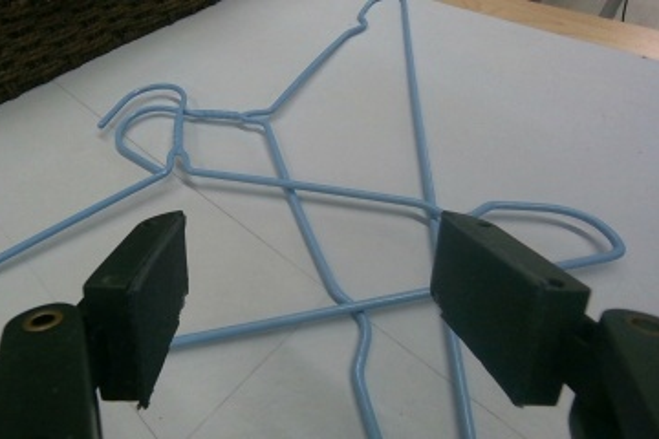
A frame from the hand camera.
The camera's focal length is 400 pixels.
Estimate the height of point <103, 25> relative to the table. 2.2 cm
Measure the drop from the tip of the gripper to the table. 7.4 cm
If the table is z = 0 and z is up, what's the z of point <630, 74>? 0.0 cm
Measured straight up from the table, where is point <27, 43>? 3.2 cm
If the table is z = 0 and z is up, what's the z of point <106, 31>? 1.7 cm
